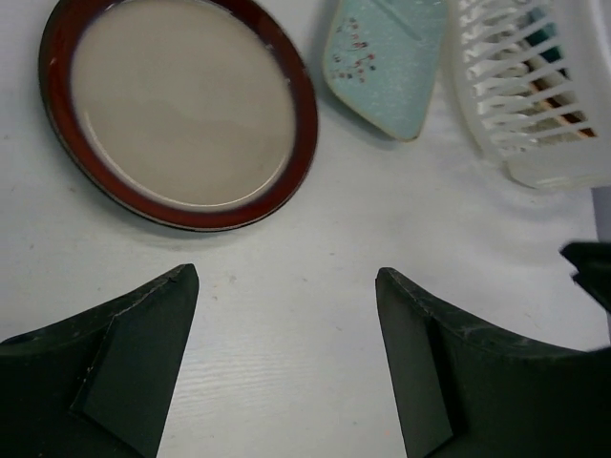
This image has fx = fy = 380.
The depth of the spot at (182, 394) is 26.5 cm.
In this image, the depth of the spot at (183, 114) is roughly 28.7 cm.
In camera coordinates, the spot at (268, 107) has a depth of 32.5 cm.
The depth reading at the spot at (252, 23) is 31.2 cm.
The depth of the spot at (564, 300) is 54.6 cm.
